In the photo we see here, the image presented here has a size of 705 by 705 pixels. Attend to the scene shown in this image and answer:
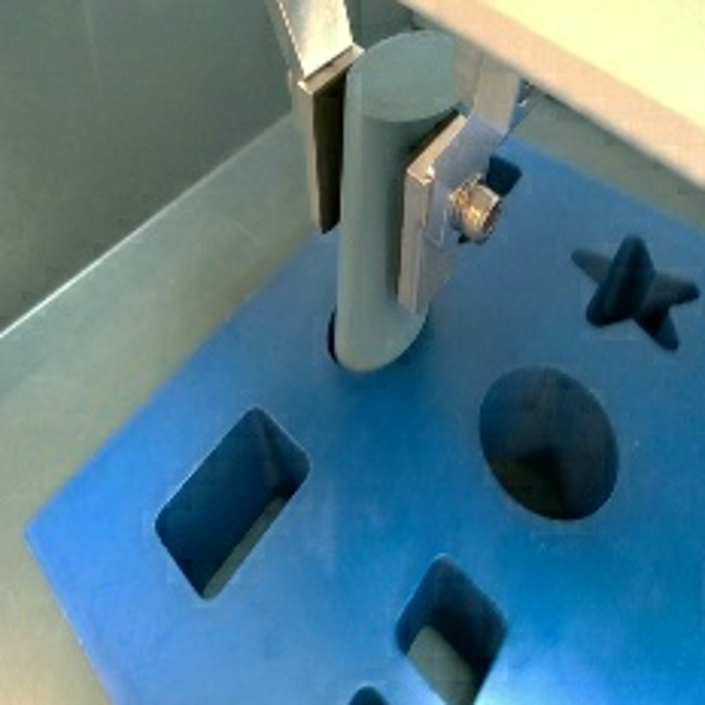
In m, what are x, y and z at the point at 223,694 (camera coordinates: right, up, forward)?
(-0.032, -0.064, 0.118)

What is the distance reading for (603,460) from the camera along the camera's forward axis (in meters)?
0.155

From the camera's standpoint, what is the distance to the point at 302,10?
0.119 m

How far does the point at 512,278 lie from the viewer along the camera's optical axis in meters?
0.183

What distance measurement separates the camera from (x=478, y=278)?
184mm

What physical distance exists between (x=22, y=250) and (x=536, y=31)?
279 mm

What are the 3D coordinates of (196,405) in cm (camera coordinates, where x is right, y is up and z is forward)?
(-5.3, -1.3, 16.1)

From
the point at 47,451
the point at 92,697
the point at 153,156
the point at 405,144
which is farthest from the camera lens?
the point at 153,156

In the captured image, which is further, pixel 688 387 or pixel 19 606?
pixel 19 606

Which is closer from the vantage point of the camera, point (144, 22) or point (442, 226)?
point (442, 226)

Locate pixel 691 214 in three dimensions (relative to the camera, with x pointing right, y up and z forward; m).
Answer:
(0.196, 0.060, 0.270)

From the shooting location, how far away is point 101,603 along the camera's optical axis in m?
0.130

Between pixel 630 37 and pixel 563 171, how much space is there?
0.168 m

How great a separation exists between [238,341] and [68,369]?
121 mm

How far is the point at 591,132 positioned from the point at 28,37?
0.334 m

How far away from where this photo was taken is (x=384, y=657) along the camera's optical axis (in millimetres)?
121

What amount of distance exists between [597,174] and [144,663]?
304 millimetres

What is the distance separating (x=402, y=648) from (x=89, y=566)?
3.53 inches

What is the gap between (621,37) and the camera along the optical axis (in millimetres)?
60

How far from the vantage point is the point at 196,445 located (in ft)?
0.503

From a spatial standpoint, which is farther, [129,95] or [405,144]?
[129,95]

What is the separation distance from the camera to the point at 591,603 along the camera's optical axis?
0.125 meters

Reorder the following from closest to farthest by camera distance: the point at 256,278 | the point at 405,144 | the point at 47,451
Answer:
1. the point at 405,144
2. the point at 47,451
3. the point at 256,278
